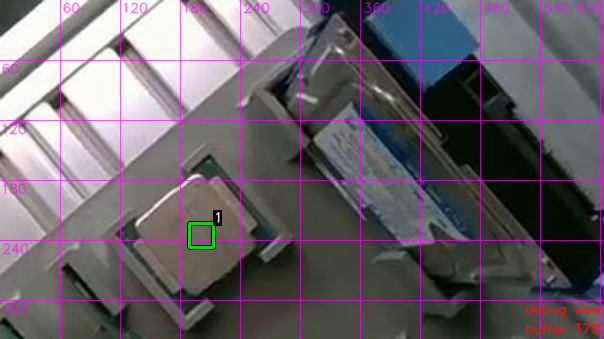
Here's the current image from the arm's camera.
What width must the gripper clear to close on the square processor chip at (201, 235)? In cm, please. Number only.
4.9
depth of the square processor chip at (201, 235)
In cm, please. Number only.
35.0
